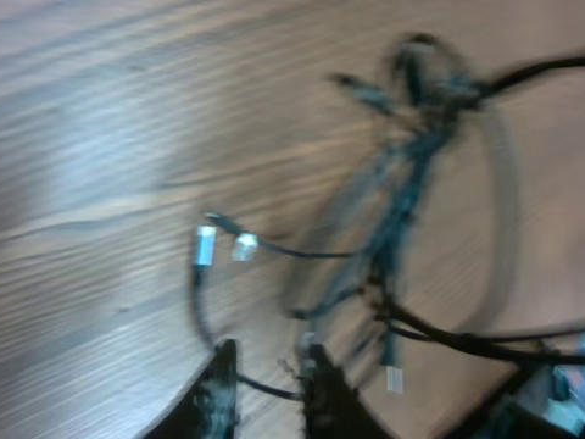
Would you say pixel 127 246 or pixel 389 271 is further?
pixel 389 271

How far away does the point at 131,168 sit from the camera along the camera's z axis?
0.830 ft

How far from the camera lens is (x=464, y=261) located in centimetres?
45.6

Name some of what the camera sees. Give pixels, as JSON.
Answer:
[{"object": "cables", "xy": [411, 182]}]

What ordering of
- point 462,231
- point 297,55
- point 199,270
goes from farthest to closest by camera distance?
1. point 462,231
2. point 297,55
3. point 199,270

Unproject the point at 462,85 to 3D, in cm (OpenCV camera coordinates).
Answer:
(18.2, -14.3, 43.0)

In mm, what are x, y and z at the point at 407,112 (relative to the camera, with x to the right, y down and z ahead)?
(111, -103, 387)

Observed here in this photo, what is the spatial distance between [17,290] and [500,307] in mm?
511

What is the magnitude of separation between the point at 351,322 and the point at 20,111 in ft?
0.99

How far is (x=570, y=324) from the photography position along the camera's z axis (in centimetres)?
61.8

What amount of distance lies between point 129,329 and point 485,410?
431 mm

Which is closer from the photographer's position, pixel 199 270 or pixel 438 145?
pixel 199 270

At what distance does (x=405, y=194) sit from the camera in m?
0.39

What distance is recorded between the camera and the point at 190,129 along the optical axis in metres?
0.27

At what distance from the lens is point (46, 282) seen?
0.23m

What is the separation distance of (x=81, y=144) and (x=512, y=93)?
0.47m

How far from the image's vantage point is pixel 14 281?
22.2 centimetres

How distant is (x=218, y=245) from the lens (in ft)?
0.95
